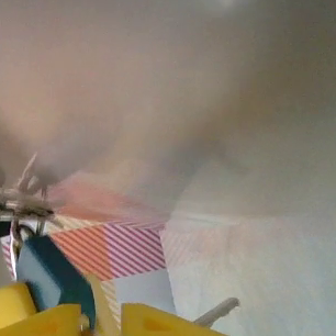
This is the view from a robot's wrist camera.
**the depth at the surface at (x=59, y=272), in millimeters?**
103 mm.

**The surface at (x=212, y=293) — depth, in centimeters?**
41.9 cm.

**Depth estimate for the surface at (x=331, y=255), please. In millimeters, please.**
216 mm.

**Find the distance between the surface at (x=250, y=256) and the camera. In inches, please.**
12.2 in.

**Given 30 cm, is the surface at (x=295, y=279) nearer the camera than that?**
Yes.

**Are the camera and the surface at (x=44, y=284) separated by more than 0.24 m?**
No.

